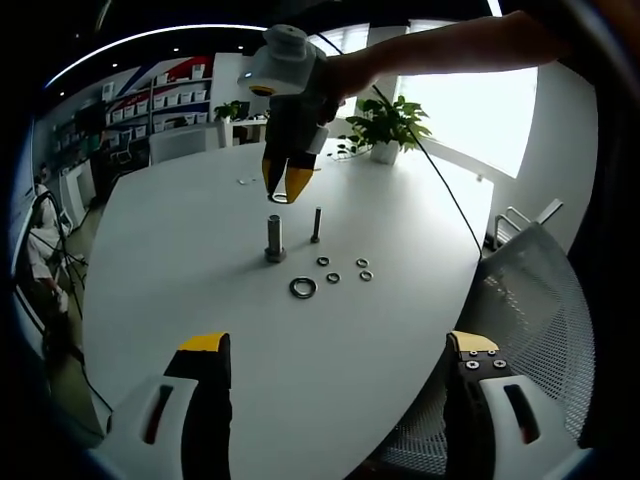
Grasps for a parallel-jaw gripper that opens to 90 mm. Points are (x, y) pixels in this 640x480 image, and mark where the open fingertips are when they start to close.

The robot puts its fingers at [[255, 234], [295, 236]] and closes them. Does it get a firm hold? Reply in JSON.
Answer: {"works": true}

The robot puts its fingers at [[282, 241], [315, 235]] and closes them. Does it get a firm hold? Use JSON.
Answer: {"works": false, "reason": "finger_hits_object"}

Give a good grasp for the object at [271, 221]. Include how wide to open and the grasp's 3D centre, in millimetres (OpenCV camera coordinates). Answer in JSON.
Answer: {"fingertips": [[254, 236], [295, 236]], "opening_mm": 60, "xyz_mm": [-80, -12, 292]}

